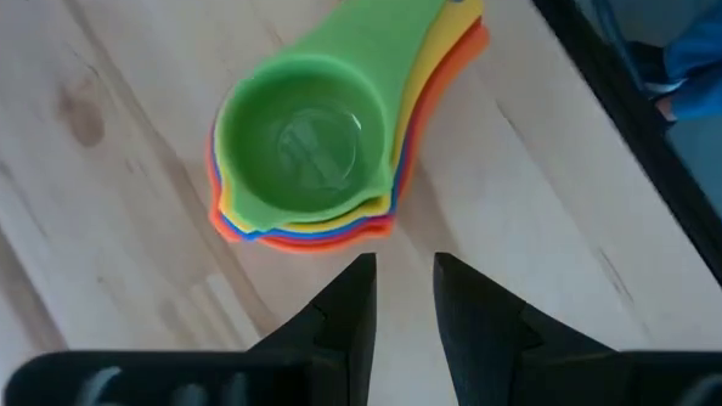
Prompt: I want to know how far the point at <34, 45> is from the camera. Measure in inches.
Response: Roughly 8.8 inches

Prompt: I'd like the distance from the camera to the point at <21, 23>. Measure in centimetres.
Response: Roughly 22.4 centimetres

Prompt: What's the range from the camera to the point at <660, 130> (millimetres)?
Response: Roughly 217 millimetres

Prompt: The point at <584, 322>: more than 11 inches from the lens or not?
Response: No

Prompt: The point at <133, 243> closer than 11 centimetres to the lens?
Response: No

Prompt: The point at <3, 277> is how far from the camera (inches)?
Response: Roughly 8.4 inches

